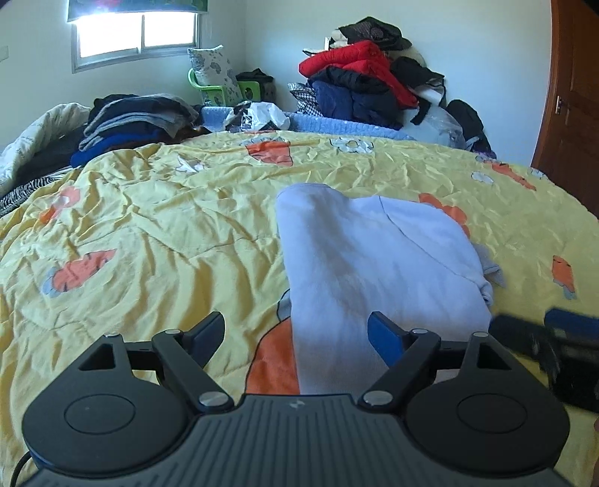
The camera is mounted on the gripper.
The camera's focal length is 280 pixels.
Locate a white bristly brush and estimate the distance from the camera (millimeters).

no white bristly brush in view

Give me the range from the camera to the green chair. Use millimeters. A rough figure will do.

1654 mm

Depth to pixel (175, 239), please. Use millimeters. A rough figure will do.

267 mm

Where in the image can you see a pale lilac garment?

(378, 262)

the depth at the yellow flowered bedspread near (150, 232) (millimeters)? A rough figure will do.

278 mm

